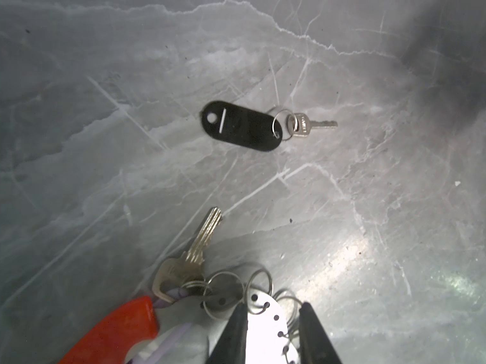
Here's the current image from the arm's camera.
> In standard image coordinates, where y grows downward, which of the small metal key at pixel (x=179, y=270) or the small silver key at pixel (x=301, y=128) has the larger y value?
The small metal key
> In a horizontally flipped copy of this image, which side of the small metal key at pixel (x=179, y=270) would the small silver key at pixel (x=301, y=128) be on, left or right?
Left
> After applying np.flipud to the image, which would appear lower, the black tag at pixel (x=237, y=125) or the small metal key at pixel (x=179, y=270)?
The black tag
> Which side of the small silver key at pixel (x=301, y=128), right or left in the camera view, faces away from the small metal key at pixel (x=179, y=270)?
Right
